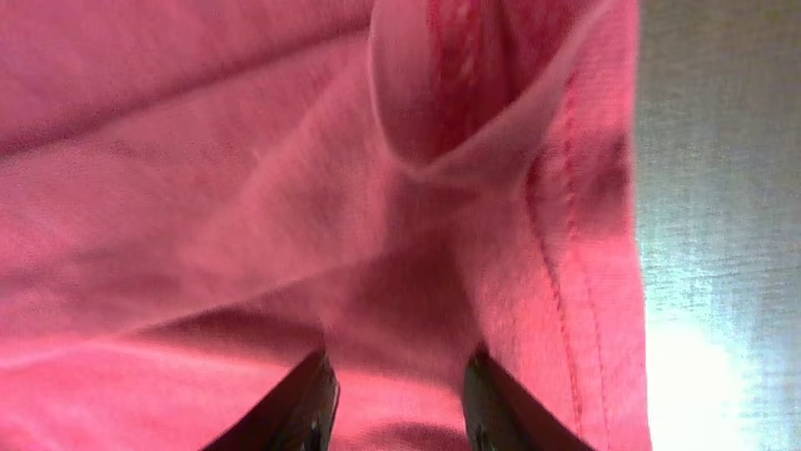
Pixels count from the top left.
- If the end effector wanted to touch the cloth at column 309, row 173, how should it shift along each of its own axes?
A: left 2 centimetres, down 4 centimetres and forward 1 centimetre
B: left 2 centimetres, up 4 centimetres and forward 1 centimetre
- B
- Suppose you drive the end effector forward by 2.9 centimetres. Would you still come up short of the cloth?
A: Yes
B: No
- B
